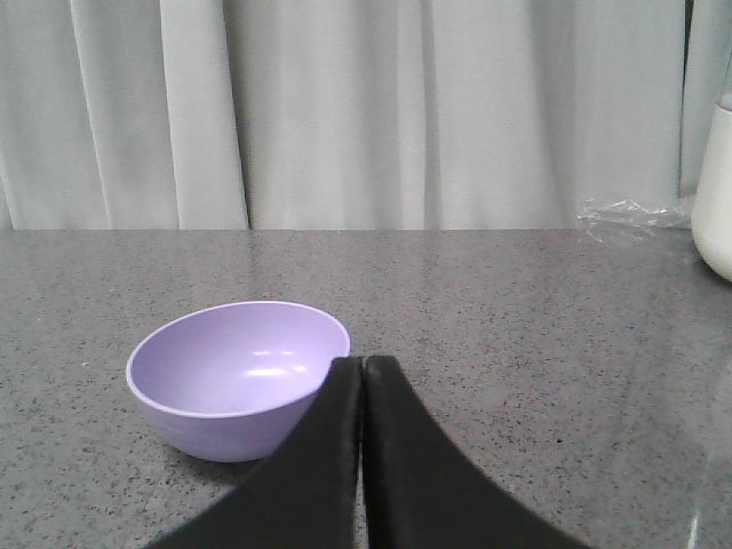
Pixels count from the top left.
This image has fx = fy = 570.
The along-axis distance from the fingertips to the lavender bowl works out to 0.228 meters.
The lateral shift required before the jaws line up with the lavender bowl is 0.093 meters to the left.
